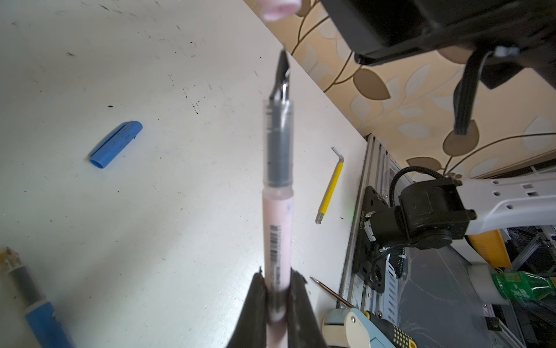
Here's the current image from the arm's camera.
Can you tell how far the pale pink pen @ (276, 228) is from the camera, in millimetres?

69 millimeters.

Which one is closer to the lens, the blue cap @ (116, 144) or the surface at (244, 187), in this image?

The blue cap @ (116, 144).

Of the two, the surface at (363, 160) and the surface at (219, 40), which is closest to the camera?

The surface at (219, 40).

From the camera, how far is the surface at (323, 145), in millimetres?

420 millimeters.

Compute the norm of the vector from the pale pink pen @ (276, 228) to the blue cap @ (116, 144). Give it in millimetres.

209 millimeters.

I want to know how far the surface at (489, 210) is from the camera. Give it in millimetres.

248 millimeters.

Do you think the surface at (116, 121) or the surface at (298, 55) is closer to the camera?

The surface at (116, 121).

need distance the surface at (298, 55) to the surface at (244, 187)
Give it in millimetres.

452 millimeters.

